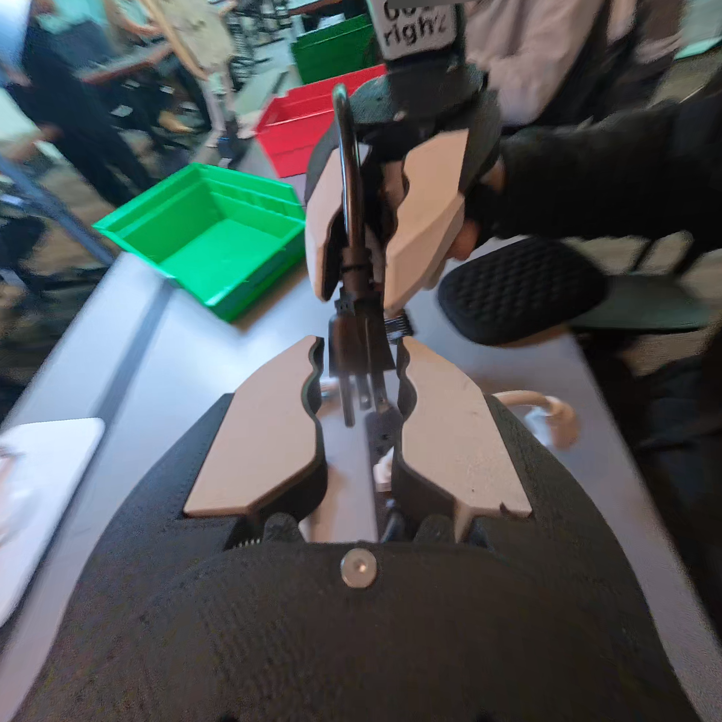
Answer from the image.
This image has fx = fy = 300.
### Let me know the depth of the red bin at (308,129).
Approximately 0.598 m.

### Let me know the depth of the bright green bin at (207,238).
Approximately 0.607 m.

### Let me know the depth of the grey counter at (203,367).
Approximately 0.419 m.

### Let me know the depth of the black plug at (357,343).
Approximately 0.120 m.

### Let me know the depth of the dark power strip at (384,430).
Approximately 0.286 m.

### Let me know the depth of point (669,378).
Approximately 0.299 m.

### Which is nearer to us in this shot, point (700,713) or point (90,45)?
Point (700,713) sits closer.

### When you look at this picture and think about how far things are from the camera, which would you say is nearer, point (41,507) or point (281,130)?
Point (41,507), by the look of it.

